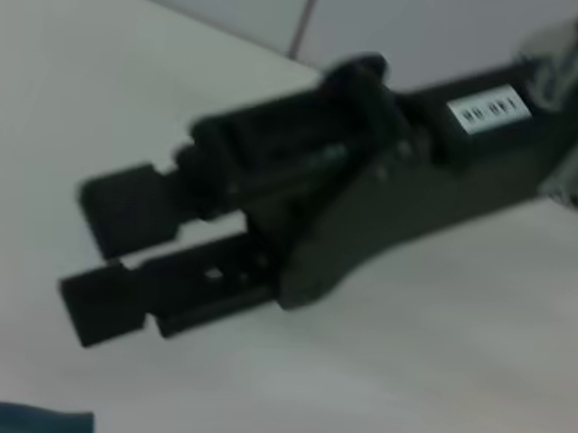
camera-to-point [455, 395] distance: 45.4 cm.
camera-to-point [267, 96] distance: 64.4 cm.
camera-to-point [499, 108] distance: 31.3 cm.
